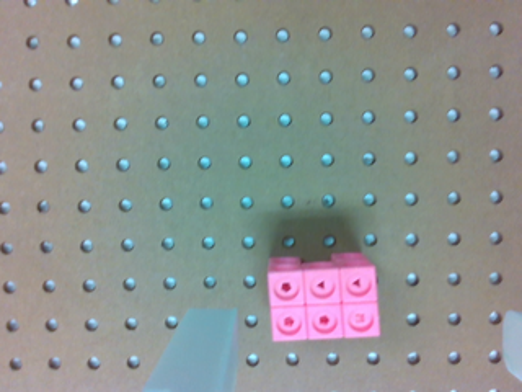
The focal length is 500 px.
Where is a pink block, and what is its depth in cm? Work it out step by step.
Position in the image: (289, 319)
Endpoints: (271, 324), (305, 322)
Apparent size = √((305 − 271)² + (324 − 322)²) = 34 px
True size ≈ 1.9 cm
Depth = focal length × true size / apparent size = 500 × 1.9 / 34 = 27.9 cm
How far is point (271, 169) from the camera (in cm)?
30.9
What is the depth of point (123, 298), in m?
0.32
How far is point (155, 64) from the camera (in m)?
0.31
